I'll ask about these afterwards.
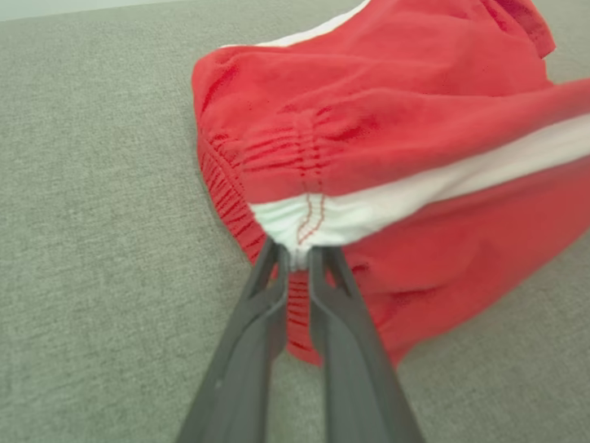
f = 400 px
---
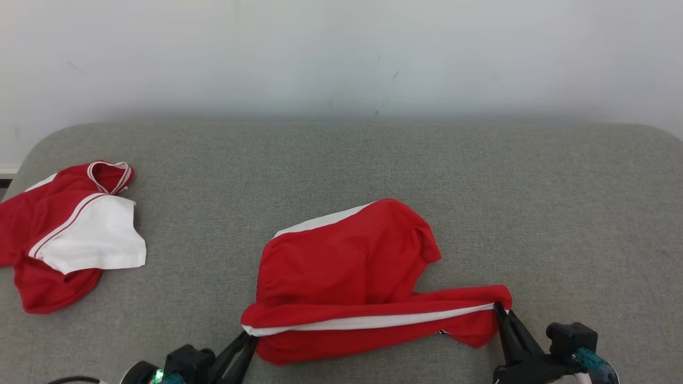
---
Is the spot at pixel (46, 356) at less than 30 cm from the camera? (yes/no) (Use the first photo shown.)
Yes.
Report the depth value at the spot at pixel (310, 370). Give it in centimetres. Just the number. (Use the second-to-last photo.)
13.9
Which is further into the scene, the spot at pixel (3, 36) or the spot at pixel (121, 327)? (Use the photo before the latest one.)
spot at pixel (3, 36)
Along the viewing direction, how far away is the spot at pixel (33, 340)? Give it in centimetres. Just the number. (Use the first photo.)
13.5
